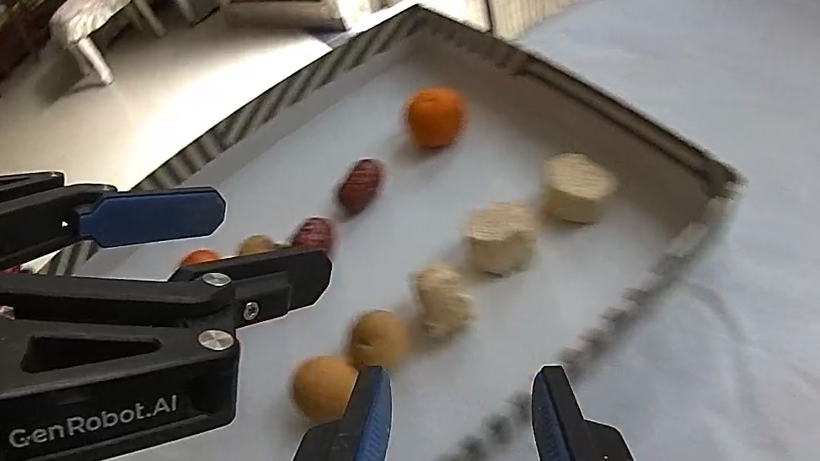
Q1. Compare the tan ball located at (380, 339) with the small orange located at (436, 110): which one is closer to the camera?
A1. tan ball

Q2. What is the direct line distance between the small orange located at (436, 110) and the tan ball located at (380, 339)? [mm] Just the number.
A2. 122

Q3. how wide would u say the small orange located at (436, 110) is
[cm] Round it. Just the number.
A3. 3

